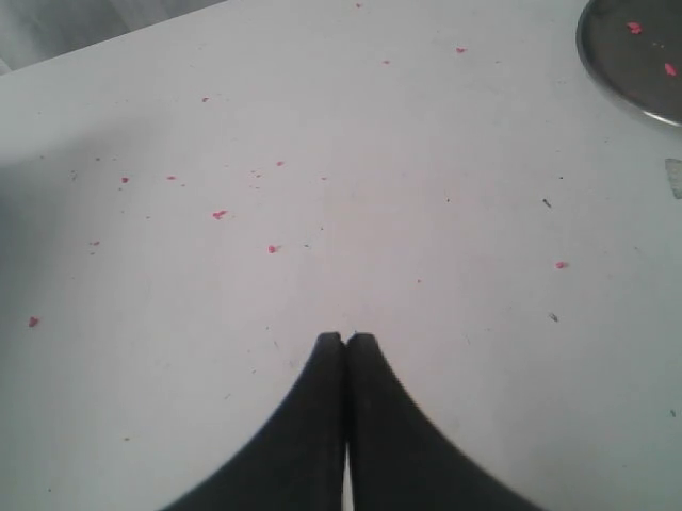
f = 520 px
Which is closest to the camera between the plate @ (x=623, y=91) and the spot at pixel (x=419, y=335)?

Closer: the spot at pixel (x=419, y=335)

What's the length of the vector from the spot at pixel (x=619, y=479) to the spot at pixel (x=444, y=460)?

The distance is about 7.0 inches.

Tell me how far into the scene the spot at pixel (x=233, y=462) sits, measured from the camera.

Roughly 2.8 inches.

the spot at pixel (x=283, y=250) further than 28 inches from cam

no

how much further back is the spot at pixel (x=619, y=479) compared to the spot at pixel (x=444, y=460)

The spot at pixel (x=619, y=479) is 5.3 inches farther back.

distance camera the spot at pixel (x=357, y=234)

Approximately 12.8 inches.

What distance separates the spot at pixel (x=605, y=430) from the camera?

8.6 inches, roughly.

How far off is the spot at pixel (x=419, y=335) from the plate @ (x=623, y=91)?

Roughly 8.3 inches in a straight line.

